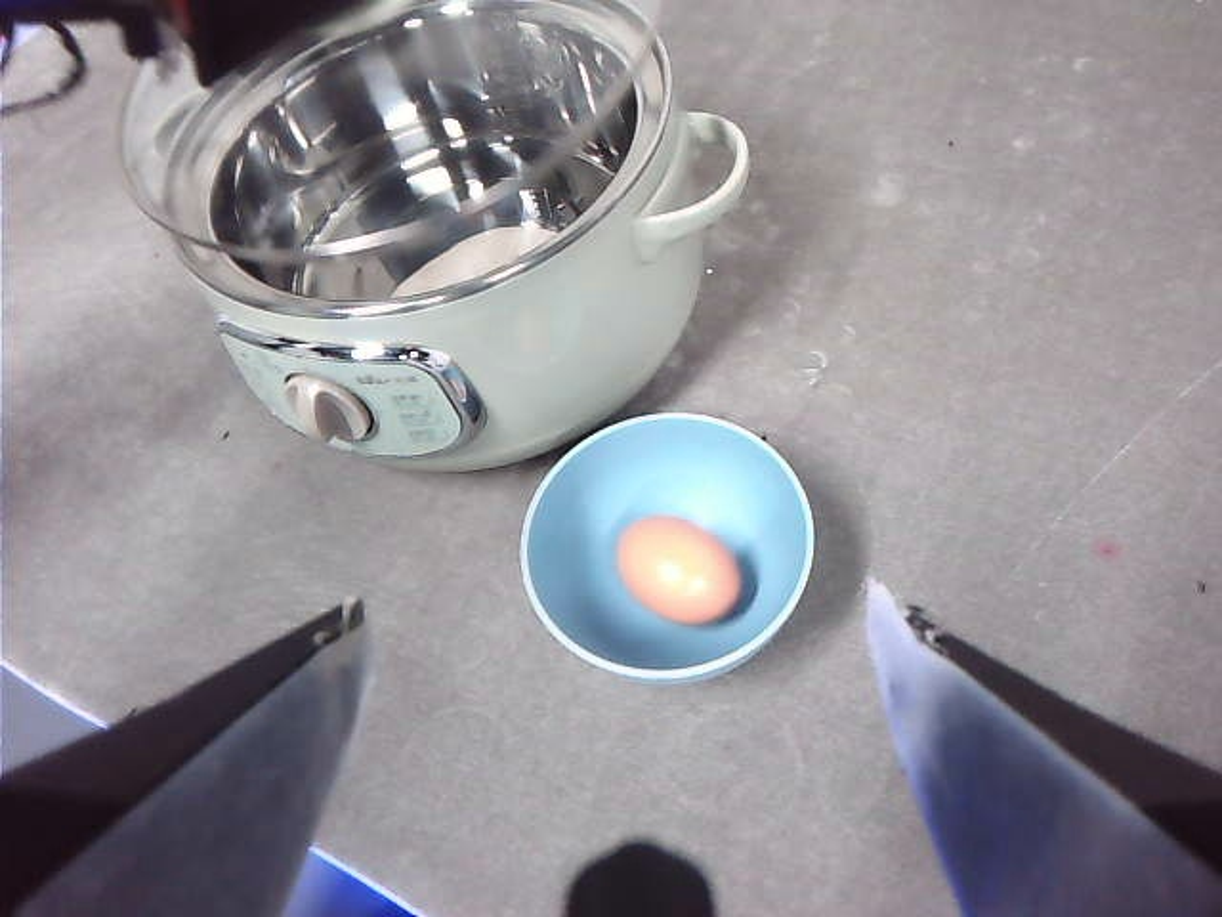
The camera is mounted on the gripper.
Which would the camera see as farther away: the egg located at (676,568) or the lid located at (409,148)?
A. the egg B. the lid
B.
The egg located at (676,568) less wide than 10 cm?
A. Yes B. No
A.
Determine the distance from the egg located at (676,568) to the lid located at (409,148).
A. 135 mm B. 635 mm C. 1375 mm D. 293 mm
D.
